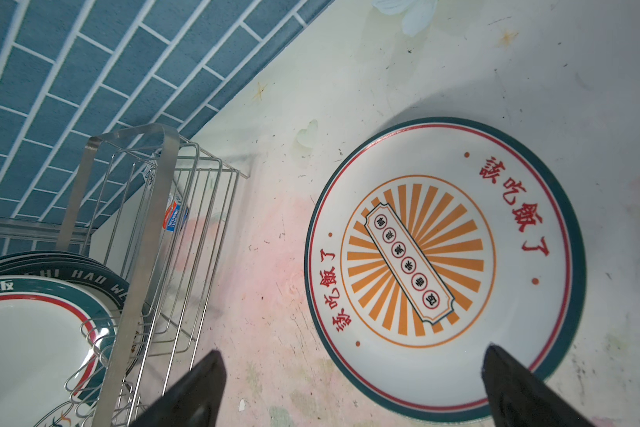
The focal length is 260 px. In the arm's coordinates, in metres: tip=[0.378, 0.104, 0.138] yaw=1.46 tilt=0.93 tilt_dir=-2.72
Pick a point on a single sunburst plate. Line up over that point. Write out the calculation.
Single sunburst plate: at (444, 266)
Going straight down, the gripper lands at: (430, 333)
Error right in the picture ≈ 0.013 m
Error up in the picture ≈ 0.040 m
Picture right, in the arm's axes = (cos(yaw), sin(yaw)) = (cos(1.46), sin(1.46)) = (0.111, 0.994)
Picture up, in the arm's axes = (-sin(yaw), cos(yaw)) = (-0.994, 0.111)
Move = error right × picture right + error up × picture up = 0.013 × (0.111, 0.994) + 0.040 × (-0.994, 0.111) = (-0.038, 0.017) m
New position = tip + move = (0.378, 0.104) + (-0.038, 0.017) = (0.340, 0.121) m
Length of the move = √((-0.038)² + 0.017²) = 0.042 m
Lined up to begin with (within 0.02 m)? 0.042 ≥ 0.02, so no
